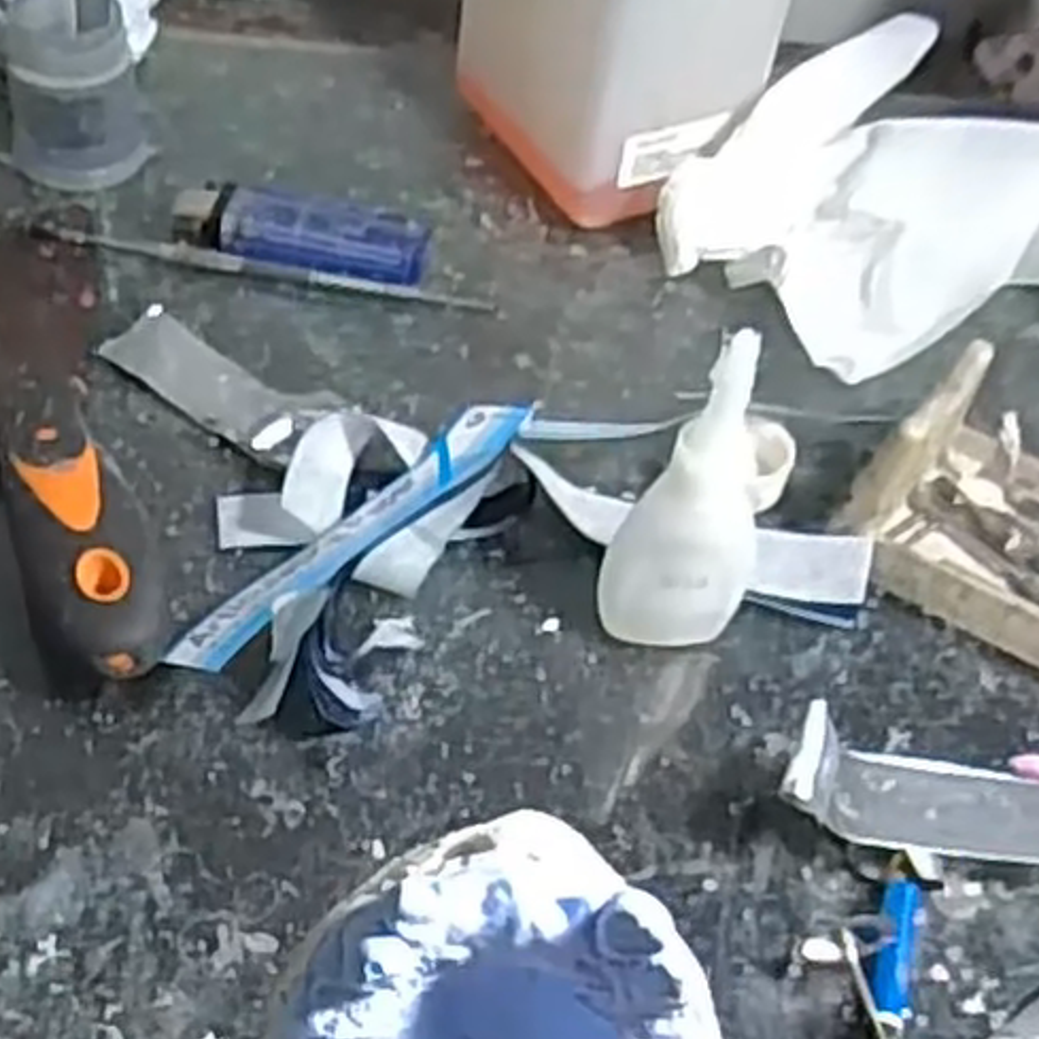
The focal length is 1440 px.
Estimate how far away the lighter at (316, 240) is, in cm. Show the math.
Edge pixels: (175, 210), (427, 255)
Real size ≈ 8.2 cm
Size in the image = √((427 - 175)² + (255 - 210)²) = 256 px
Depth = focal length · real size / size in the image = 1440 · 8.2 / 256 = 46.1 cm
